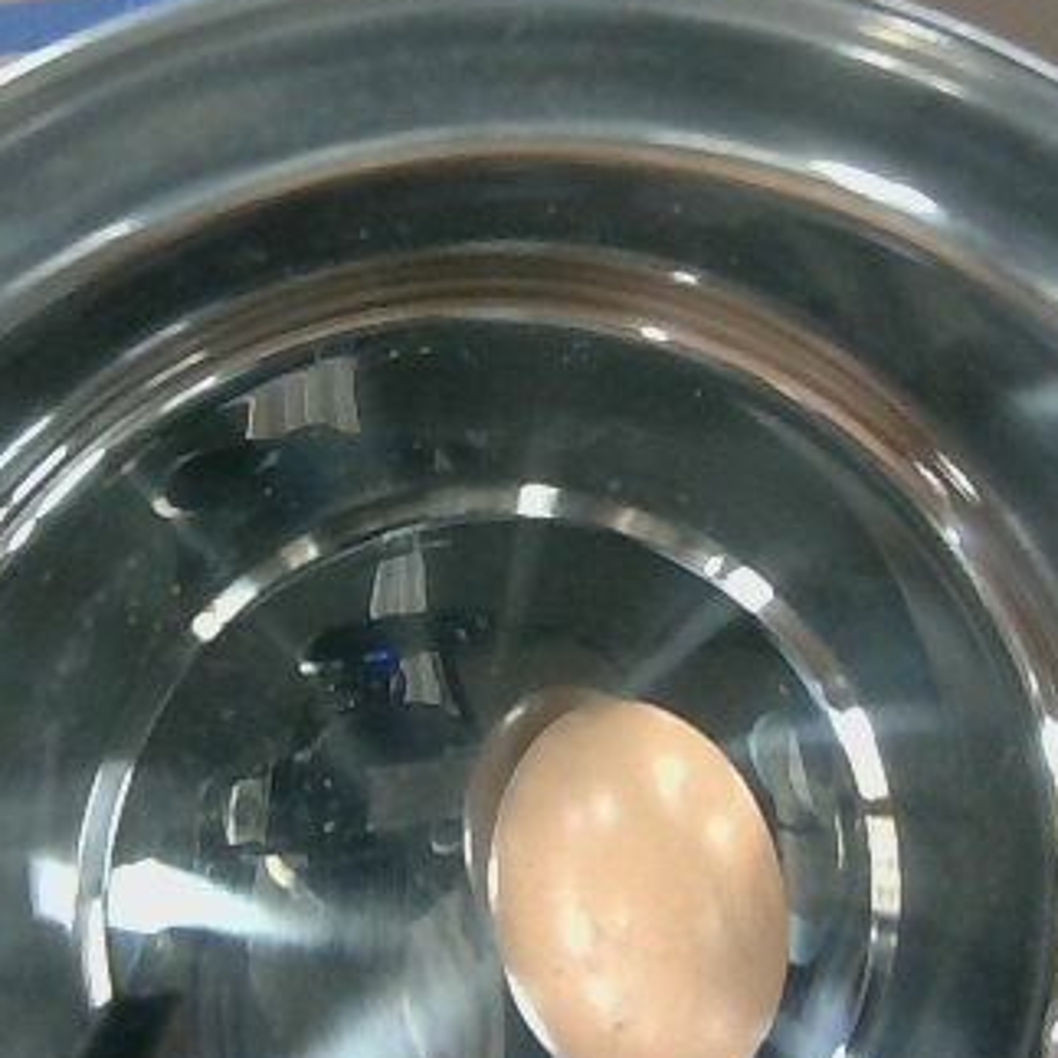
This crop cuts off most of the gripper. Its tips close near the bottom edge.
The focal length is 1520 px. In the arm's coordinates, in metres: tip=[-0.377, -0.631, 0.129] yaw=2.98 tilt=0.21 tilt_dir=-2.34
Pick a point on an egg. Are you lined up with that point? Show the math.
Egg: at (637, 899)
Spot straight below the gripper: (553, 890)
Offset right in the image: about 0.012 m
Offset up in the image: about -0.002 m
Image right, in the arm's axes = (cos(yaw), sin(yaw)) = (cos(2.98), sin(2.98)) = (-0.987, 0.161)
Image up, in the arm's axes = (-sin(yaw), cos(yaw)) = (-0.161, -0.987)
Move = offset right * image right + offset up * image up = 0.012 * (-0.987, 0.161) + (-0.002) * (-0.161, -0.987) = (-0.012, 0.004) m
Target = tip + move = (-0.377, -0.631) + (-0.012, 0.004) = (-0.389, -0.627) m
Distance to move = sqrt((-0.012)^2 + 0.004^2) = 0.013 m
Lined up (within 0.02 m)? 0.013 < 0.02, so yes
